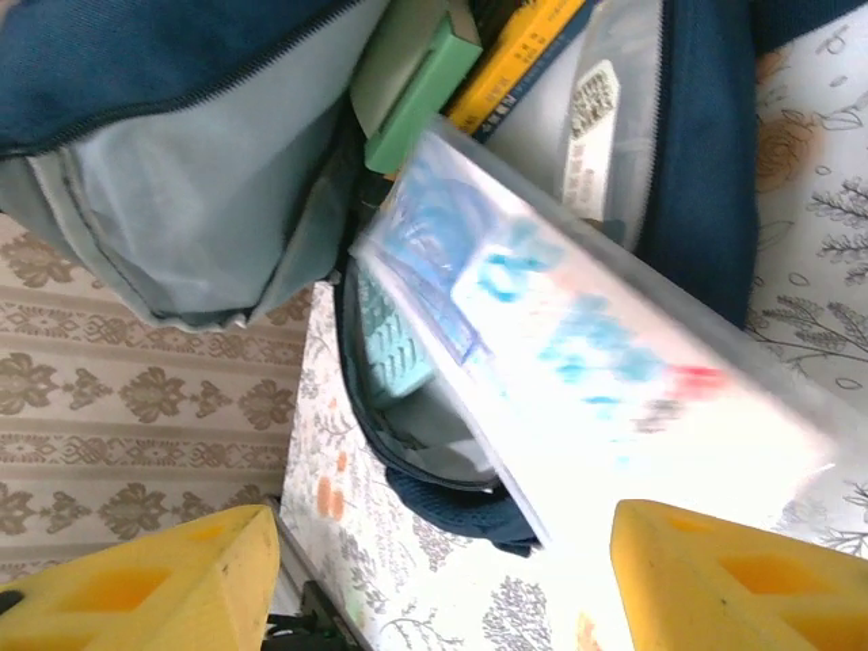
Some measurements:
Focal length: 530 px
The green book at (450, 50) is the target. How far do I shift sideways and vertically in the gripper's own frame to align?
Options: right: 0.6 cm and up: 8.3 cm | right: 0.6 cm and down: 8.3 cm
right: 0.6 cm and up: 8.3 cm
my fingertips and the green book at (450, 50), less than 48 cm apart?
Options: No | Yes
Yes
